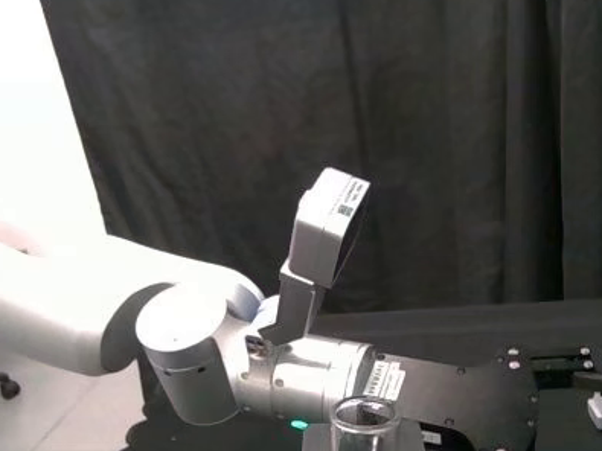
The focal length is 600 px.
### How far into the scene is the point at (x=587, y=217), counting from the camera?
Options: 30.8 inches | 14.2 inches
30.8 inches

### How long would a straight line from the point at (x=150, y=151) to the point at (x=526, y=310) be?
Options: 37.7 inches | 80.7 inches
37.7 inches

### What's nearer the camera in this picture, the point at (x=401, y=281) or the point at (x=439, y=377)?
Options: the point at (x=401, y=281) | the point at (x=439, y=377)
the point at (x=439, y=377)

### Need the closer of the point at (x=526, y=310) and the point at (x=150, y=151) to the camera.
Options: the point at (x=526, y=310) | the point at (x=150, y=151)
the point at (x=526, y=310)

